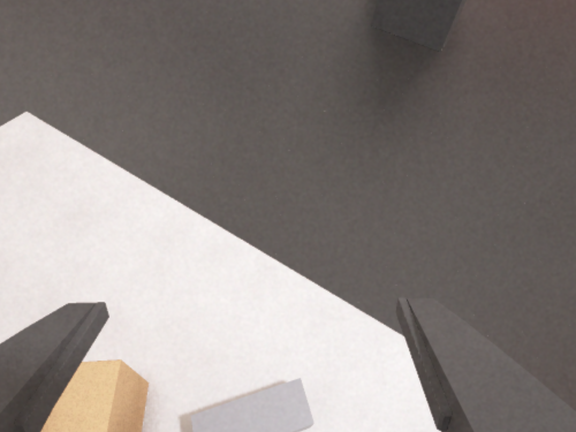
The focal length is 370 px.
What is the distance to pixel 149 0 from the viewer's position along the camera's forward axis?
237.8cm

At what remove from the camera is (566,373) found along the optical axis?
47.33 inches

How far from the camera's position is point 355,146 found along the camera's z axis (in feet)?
5.69

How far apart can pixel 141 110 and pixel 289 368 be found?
67.74 inches

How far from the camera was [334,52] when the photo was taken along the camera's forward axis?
217.4 centimetres

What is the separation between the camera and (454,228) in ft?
4.93

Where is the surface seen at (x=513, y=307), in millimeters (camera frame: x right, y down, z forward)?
(812, 327, 1323)

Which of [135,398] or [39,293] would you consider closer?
[135,398]

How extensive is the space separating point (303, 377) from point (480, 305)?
1.18m

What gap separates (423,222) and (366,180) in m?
0.30

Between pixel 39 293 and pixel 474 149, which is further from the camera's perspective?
pixel 474 149

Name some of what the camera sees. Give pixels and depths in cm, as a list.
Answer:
- block [250,423]: 31.1 cm
- box [90,424]: 26.2 cm

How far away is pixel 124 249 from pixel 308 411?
26.3cm

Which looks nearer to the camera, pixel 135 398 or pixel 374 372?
pixel 135 398

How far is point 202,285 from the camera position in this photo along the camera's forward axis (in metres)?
0.41

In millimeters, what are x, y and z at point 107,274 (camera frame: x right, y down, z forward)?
(-193, 63, 413)

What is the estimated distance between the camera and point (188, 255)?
43.1cm

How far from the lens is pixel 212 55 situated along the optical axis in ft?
6.82
